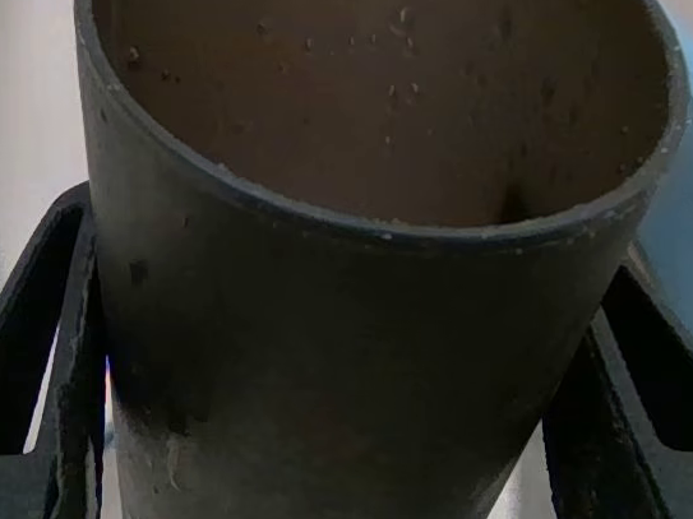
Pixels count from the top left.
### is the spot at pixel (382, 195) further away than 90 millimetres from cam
Yep

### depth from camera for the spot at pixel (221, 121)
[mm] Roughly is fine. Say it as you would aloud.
One hundred forty-four millimetres

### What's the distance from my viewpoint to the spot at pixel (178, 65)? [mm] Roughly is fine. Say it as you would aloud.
One hundred thirty-two millimetres

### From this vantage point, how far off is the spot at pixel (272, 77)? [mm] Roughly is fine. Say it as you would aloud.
One hundred forty-five millimetres

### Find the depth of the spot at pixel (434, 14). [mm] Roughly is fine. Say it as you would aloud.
One hundred forty millimetres

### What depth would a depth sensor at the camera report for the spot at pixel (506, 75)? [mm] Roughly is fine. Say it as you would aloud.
One hundred thirty-four millimetres

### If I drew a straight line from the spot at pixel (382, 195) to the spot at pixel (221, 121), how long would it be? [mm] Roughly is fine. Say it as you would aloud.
Thirty-three millimetres

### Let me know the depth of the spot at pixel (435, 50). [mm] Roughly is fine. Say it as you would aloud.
One hundred forty-two millimetres

